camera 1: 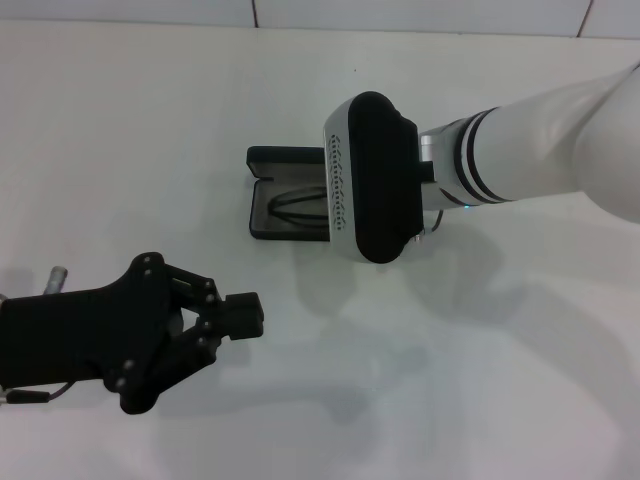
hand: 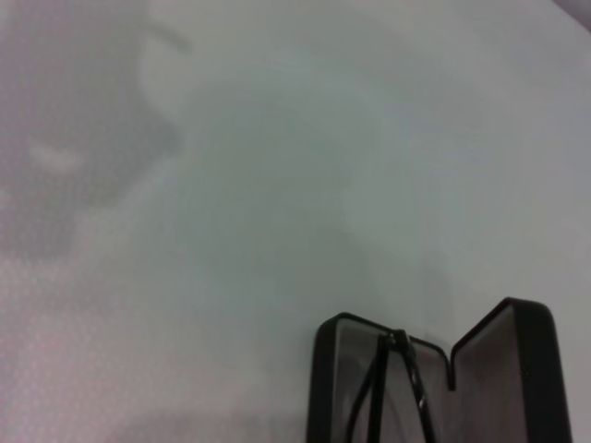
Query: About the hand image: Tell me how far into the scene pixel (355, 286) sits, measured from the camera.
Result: Maybe 9.7 in.
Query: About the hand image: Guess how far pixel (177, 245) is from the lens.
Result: That's 8.2 in.
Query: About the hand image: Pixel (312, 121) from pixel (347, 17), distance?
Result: It's about 3.6 in.
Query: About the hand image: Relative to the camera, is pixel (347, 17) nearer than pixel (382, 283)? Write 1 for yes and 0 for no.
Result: 0
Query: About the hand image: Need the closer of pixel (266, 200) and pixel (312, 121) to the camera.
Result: I'd say pixel (266, 200).
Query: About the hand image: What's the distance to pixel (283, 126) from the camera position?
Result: It's roughly 10.4 in from the lens.
